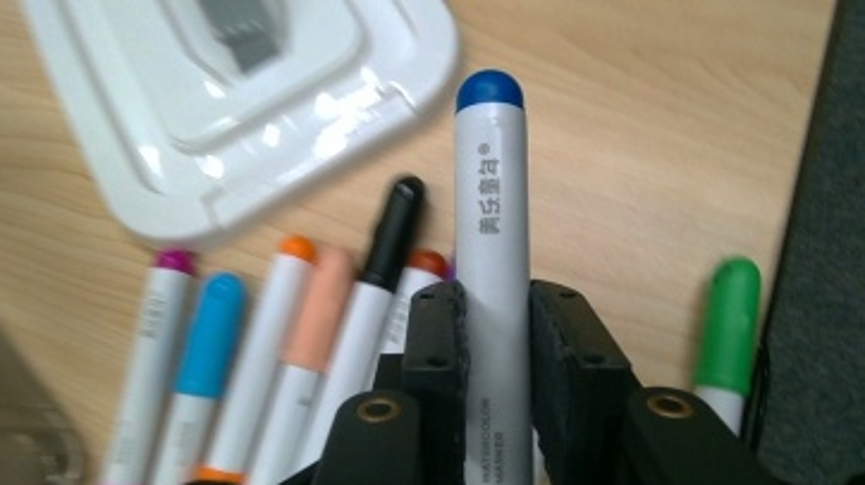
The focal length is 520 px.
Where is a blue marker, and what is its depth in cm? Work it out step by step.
Position in the image: (213, 333)
Edges: (174, 384), (218, 396)
Apparent span = sqrt((218 - 174)^2 + (396 - 384)^2) = 46 px
True span: about 1.6 cm
Distance = focal length * true span / apparent span = 520 * 1.6 / 46 = 18.1 cm
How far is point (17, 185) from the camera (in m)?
0.239
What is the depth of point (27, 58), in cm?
25.9
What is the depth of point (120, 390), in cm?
20.7
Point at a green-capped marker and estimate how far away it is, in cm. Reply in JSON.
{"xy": [725, 359], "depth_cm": 17.0}
